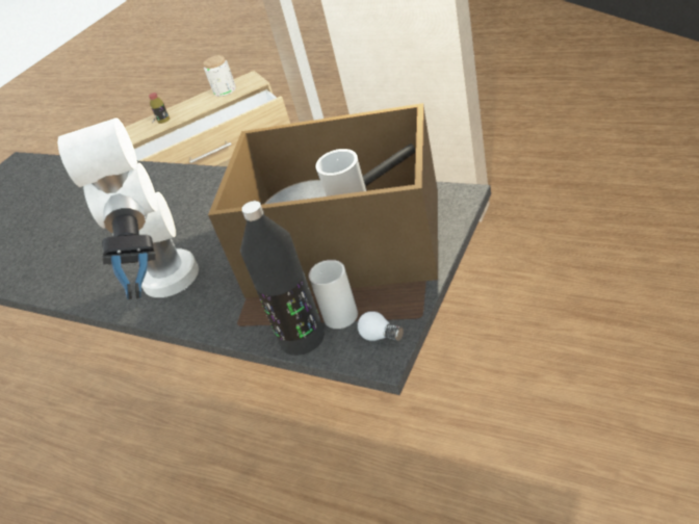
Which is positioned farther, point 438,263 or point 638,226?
point 638,226

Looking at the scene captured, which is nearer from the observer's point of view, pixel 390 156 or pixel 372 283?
pixel 372 283

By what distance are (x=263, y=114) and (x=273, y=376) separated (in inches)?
37.84

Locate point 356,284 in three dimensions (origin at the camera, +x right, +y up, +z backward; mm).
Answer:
(13, -44, -1347)

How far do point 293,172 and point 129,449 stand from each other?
1355mm

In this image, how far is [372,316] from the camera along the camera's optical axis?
1210mm

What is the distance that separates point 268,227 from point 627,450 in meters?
1.404

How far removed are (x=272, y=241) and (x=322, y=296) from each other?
0.588 feet

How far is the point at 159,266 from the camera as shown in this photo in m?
1.439

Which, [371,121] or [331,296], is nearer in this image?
[331,296]

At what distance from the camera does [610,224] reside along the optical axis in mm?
2689

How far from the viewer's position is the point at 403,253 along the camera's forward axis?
1282mm

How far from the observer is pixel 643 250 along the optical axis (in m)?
2.544

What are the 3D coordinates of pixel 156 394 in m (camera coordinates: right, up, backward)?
(-0.721, -0.496, -2.531)

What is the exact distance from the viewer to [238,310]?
1380 mm

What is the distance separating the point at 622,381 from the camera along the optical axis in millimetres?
2139

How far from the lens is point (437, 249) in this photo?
1.367 m
